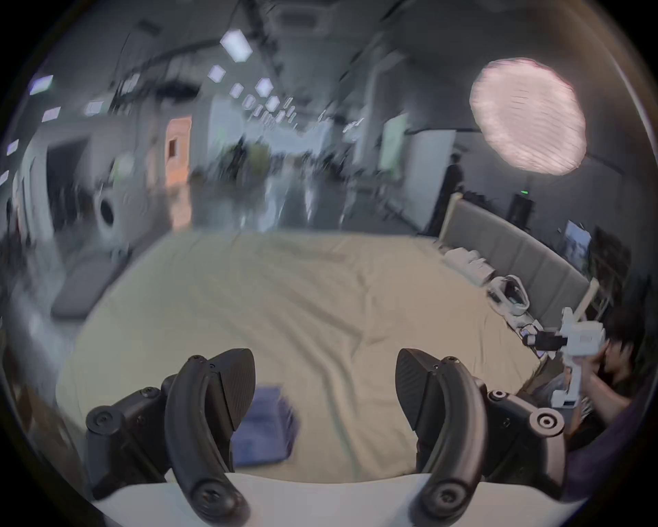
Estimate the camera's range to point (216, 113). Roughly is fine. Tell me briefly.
Point (216, 113) lies at roughly 15 feet from the camera.
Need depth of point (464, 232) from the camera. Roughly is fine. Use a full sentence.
From the look of it, point (464, 232) is 4 feet from the camera.
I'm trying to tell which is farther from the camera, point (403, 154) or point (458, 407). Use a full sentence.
In terms of distance to the camera, between point (403, 154) and point (458, 407) the larger belongs to point (403, 154).
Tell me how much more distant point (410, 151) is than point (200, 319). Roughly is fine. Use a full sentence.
Point (410, 151) sits deeper in the scene than point (200, 319), by 10 feet.
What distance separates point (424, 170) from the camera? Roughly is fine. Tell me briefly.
The depth of point (424, 170) is 10 feet.
